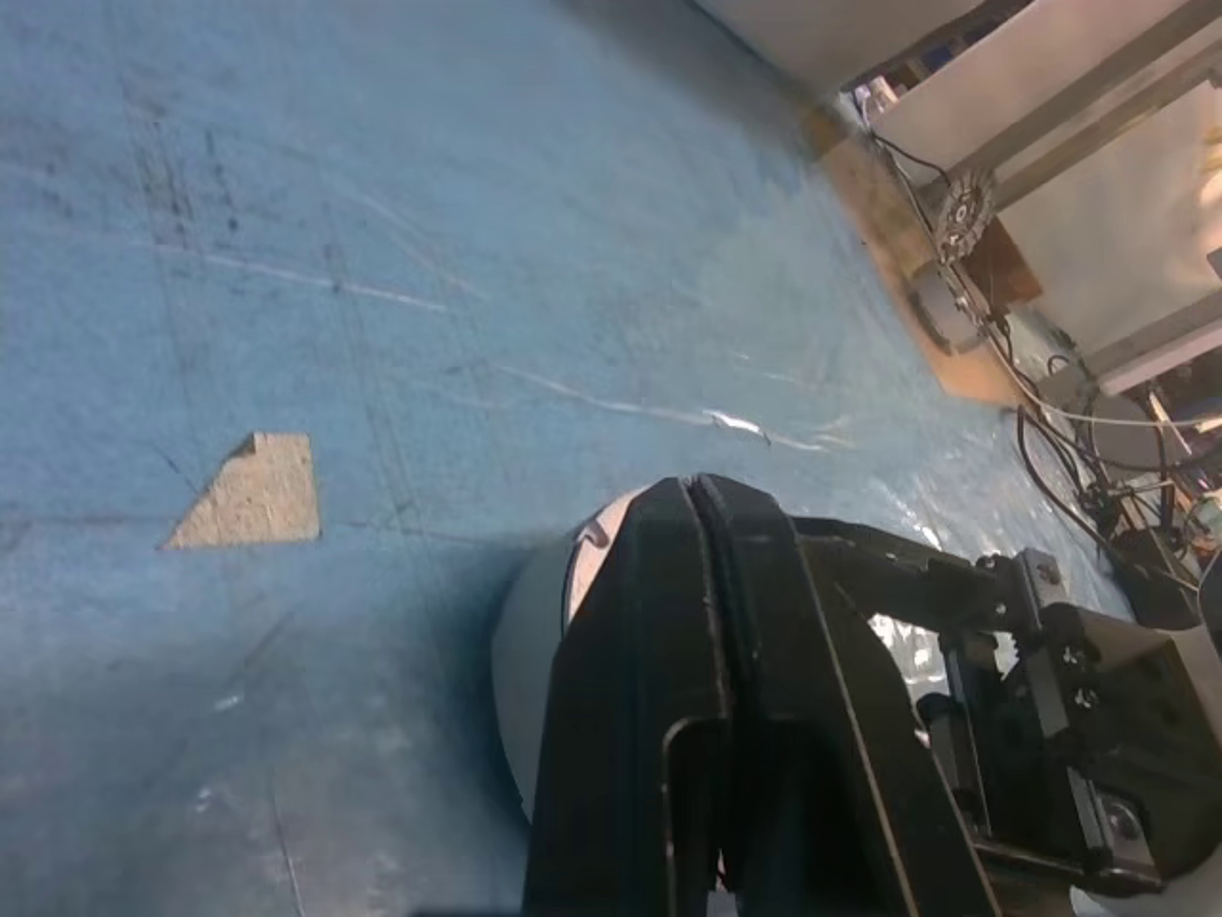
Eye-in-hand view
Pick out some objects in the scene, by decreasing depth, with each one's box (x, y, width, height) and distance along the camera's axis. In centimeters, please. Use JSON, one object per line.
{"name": "metal gear", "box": [934, 170, 61, 94], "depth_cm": 72.0}
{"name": "beige tape piece", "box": [164, 432, 157, 116], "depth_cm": 15.2}

